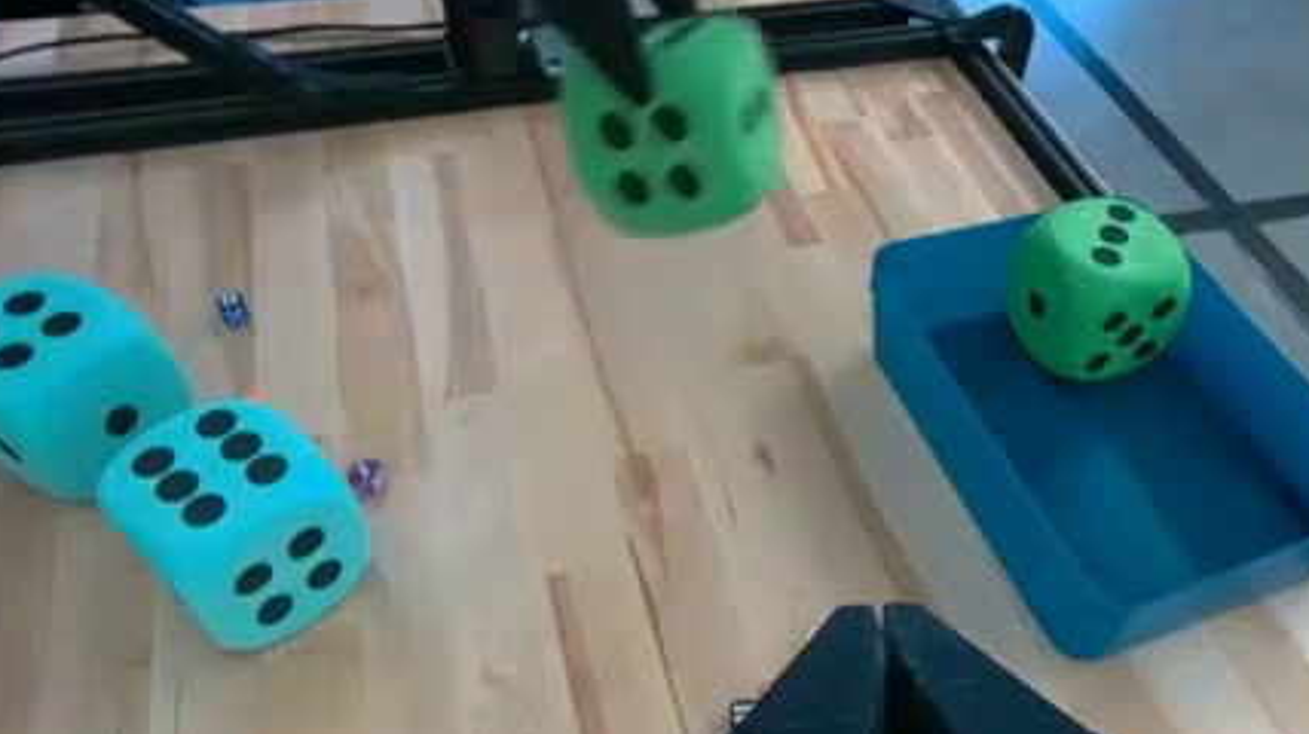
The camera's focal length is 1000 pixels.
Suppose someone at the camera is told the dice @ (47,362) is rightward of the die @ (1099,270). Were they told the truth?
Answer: No.
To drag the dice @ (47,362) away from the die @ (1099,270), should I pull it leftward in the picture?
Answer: Yes.
